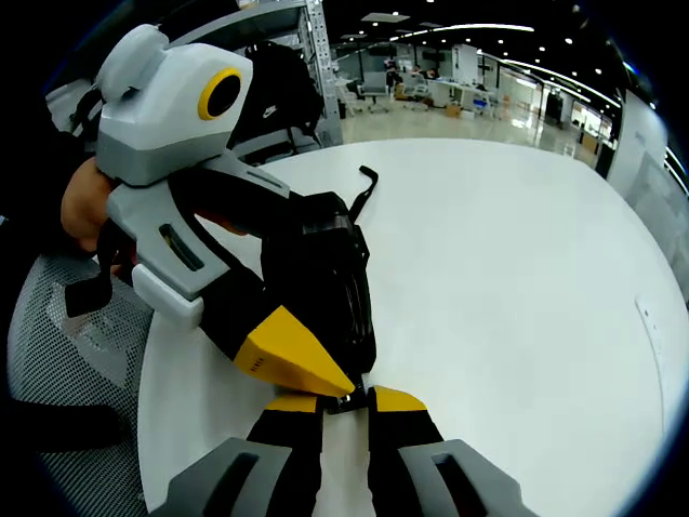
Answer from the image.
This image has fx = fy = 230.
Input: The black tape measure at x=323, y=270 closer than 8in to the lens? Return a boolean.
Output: true
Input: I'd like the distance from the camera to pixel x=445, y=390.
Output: Maybe 4.3in.
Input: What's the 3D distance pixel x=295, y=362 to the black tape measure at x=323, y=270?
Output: I get 1.6in.
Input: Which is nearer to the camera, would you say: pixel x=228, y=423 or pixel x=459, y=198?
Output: Pixel x=228, y=423 is closer to the camera.
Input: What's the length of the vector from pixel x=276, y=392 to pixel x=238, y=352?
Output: 2.7in
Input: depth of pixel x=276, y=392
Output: Around 4.8in.
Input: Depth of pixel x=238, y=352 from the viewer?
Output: 2.9in from the camera.
